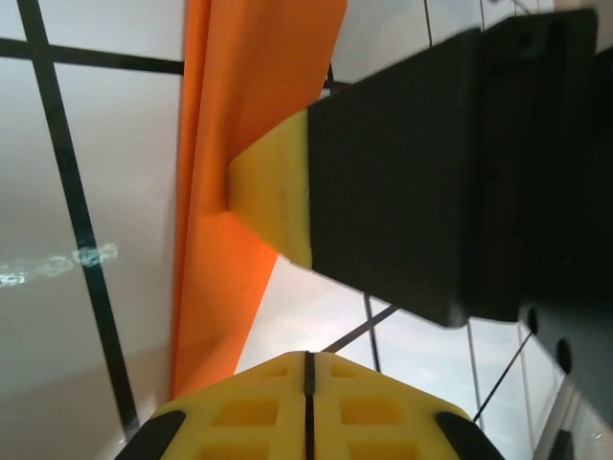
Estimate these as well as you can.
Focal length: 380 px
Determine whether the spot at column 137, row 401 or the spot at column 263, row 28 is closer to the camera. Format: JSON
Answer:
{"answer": "spot at column 137, row 401"}
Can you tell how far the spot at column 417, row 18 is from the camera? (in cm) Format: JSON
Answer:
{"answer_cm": 20.8}
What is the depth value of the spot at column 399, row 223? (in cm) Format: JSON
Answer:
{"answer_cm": 7.7}
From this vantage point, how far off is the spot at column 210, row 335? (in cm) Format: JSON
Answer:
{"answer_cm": 10.6}
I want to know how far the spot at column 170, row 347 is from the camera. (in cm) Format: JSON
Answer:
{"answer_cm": 9.9}
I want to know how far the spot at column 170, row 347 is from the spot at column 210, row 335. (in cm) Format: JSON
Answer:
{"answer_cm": 1.2}
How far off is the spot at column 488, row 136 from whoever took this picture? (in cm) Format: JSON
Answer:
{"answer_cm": 7.7}
